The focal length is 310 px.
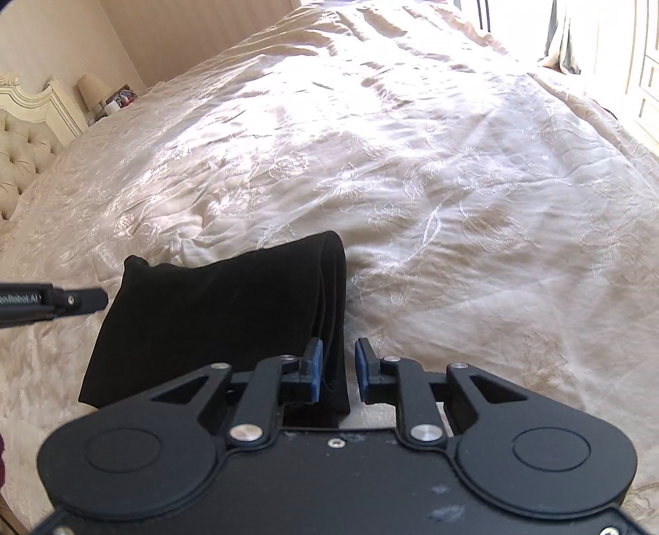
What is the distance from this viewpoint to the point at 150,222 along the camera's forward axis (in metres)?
0.417

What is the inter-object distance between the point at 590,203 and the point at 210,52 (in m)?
2.411

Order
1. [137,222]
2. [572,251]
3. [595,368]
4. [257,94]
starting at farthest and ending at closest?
1. [257,94]
2. [137,222]
3. [572,251]
4. [595,368]

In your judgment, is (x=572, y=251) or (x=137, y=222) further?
(x=137, y=222)

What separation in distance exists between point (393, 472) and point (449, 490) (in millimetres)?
11

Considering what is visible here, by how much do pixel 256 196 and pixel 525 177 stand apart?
0.325 meters

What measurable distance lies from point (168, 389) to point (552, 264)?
274mm

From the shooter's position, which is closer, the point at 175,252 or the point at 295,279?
the point at 295,279

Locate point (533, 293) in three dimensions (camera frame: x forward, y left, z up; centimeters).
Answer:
(21.1, -15.4, -1.8)

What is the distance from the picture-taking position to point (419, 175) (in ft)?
1.047

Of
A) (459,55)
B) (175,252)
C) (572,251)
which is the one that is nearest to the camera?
(572,251)

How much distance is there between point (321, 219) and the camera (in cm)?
31.5

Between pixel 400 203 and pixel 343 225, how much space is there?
62 millimetres

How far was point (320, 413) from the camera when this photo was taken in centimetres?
18.2

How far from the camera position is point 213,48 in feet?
5.436

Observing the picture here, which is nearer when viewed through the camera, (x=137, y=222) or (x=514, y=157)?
(x=514, y=157)

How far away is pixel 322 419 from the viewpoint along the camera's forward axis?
0.178 metres

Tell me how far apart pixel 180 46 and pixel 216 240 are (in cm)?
232.0

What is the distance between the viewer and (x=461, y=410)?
0.228 ft

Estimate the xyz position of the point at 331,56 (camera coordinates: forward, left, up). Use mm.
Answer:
(688, 22, 578)

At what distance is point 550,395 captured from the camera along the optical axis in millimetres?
164

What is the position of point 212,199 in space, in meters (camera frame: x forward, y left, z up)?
(0.405, 0.181, 0.101)

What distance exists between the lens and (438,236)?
0.266 metres
